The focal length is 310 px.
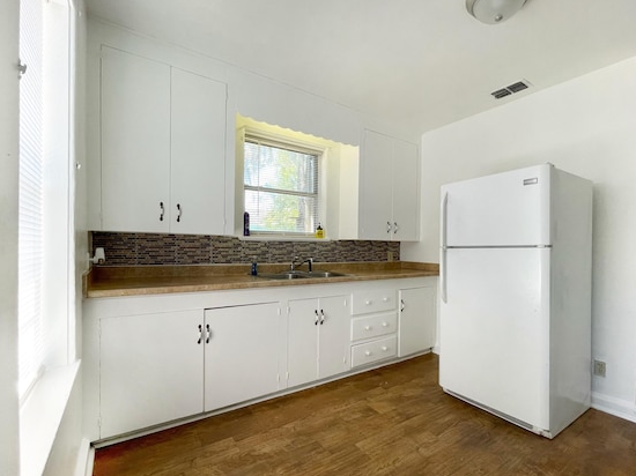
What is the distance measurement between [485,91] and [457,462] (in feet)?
8.99

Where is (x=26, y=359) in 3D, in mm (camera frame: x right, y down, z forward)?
(-938, 396, 1034)

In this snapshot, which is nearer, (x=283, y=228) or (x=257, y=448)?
(x=257, y=448)

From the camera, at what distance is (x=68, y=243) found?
133cm

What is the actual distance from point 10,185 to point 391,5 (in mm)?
1913

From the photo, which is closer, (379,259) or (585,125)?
(585,125)

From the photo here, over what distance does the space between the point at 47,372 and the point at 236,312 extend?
974 millimetres

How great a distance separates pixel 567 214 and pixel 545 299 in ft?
1.94

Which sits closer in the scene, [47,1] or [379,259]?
[47,1]

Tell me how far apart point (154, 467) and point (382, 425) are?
129 centimetres

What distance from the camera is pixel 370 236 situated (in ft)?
10.6

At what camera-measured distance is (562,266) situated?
1.87 metres

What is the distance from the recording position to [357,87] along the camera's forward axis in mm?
2679

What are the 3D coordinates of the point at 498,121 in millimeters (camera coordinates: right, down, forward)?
(1693, -1078, 2885)

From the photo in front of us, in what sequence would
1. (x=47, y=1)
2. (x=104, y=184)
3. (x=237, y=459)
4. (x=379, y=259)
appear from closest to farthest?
(x=47, y=1)
(x=237, y=459)
(x=104, y=184)
(x=379, y=259)

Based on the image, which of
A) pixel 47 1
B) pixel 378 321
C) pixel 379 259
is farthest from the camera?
pixel 379 259

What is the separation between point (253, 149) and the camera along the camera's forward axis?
9.69 ft

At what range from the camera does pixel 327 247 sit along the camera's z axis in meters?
3.32

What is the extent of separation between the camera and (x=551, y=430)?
68.9 inches

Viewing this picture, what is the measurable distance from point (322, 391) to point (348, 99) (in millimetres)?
2541

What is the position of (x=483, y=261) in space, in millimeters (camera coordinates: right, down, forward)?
(1138, 165, 2076)

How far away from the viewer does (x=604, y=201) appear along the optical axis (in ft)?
7.20

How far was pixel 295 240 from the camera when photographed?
3.05 m
